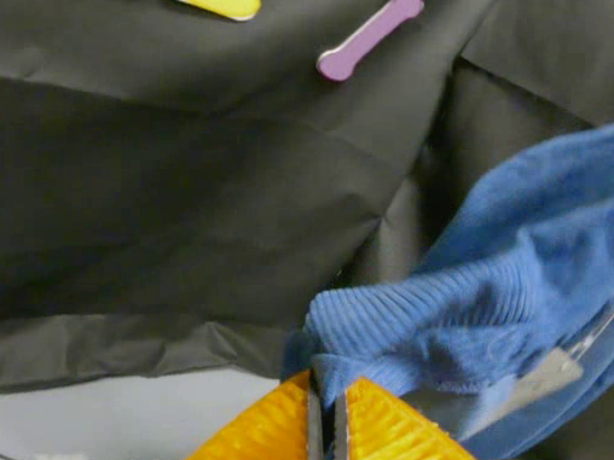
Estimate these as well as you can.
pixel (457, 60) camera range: 78.3 cm
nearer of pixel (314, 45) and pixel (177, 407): pixel (314, 45)
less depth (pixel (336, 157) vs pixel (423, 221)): pixel (336, 157)
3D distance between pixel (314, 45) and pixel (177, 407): 121.7 cm
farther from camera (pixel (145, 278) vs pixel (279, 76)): pixel (145, 278)
